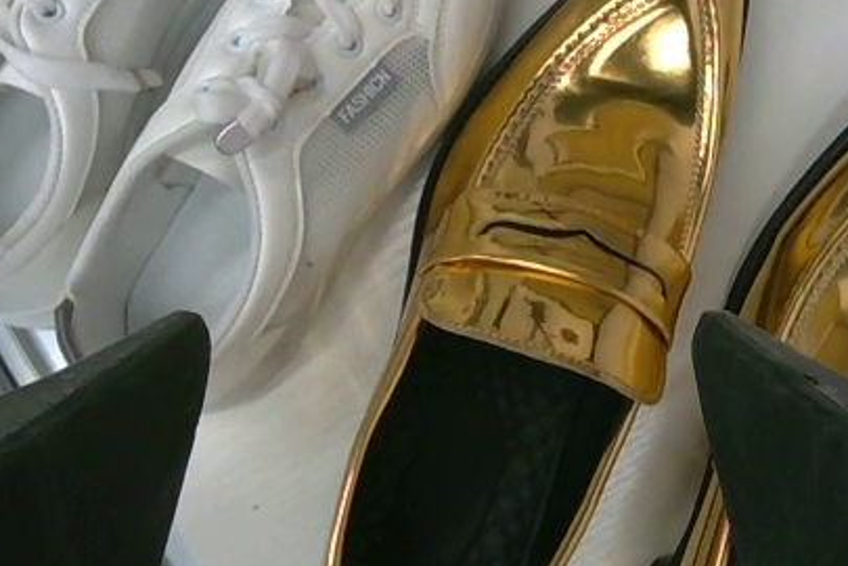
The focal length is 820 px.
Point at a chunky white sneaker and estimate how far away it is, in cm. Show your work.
Location: (346, 49)
Opposite edges: (198, 50), (399, 179)
Span in the image = sqrt((399 - 198)**2 + (179 - 50)**2) = 239 px
Physical span ~ 8.2 cm
Distance = focal length * physical span / span in the image = 820 * 8.2 / 239 = 28.1 cm
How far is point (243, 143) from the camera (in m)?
0.25
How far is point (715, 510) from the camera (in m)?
0.25
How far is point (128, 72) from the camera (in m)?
0.28
